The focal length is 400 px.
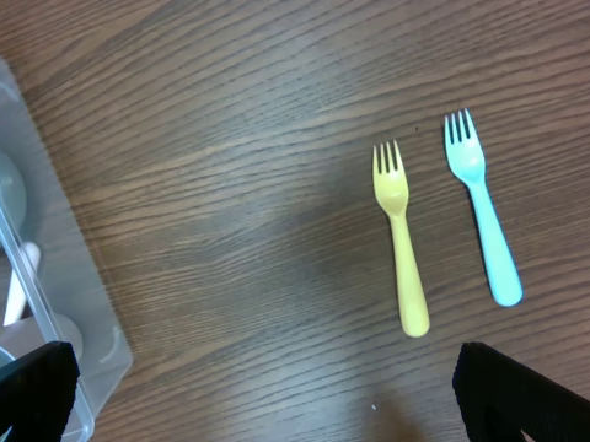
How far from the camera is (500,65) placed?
0.309m

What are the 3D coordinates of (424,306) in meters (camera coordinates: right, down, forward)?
(0.104, 0.069, 0.332)

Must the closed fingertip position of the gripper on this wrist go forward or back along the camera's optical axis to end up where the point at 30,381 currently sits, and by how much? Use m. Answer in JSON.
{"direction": "back", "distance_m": 0.021}

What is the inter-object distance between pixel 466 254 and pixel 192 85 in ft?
0.853

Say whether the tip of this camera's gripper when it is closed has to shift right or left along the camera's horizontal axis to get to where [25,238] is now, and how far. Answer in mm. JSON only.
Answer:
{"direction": "left", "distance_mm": 179}

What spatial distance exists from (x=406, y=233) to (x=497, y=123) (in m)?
0.108

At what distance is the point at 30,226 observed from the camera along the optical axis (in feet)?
0.933

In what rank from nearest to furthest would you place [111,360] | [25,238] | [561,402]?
[561,402] → [25,238] → [111,360]

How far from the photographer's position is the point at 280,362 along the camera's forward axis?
0.352 metres

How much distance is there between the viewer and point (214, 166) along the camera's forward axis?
0.327 meters

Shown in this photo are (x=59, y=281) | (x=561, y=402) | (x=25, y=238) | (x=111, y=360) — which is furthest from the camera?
(x=111, y=360)

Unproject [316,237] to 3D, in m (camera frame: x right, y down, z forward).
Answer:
(0.017, 0.014, 0.334)

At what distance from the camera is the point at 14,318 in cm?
34.2

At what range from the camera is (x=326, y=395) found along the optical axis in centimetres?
35.5

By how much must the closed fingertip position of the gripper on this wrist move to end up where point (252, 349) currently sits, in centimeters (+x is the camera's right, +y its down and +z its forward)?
(-2.9, 7.9, 25.6)

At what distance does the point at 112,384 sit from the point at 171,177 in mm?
177

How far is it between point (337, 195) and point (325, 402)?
0.601 feet

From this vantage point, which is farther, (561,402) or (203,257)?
(203,257)

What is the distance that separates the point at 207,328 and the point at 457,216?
23.0 cm

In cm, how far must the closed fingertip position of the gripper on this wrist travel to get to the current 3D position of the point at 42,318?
21.7

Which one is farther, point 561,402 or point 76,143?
point 76,143

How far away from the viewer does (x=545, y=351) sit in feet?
1.123

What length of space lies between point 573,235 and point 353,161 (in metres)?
0.179

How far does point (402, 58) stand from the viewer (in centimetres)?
31.0

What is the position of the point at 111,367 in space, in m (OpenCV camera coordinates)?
(-0.155, 0.124, 0.322)

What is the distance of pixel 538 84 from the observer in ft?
1.019
